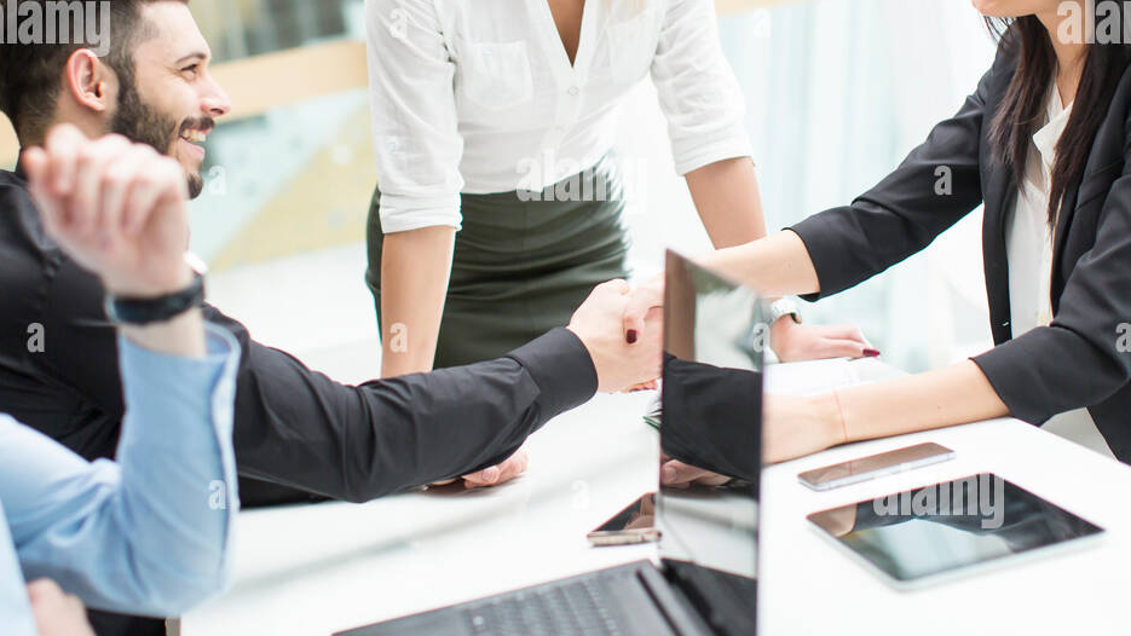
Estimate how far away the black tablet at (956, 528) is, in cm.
114.2
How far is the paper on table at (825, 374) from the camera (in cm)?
164.3
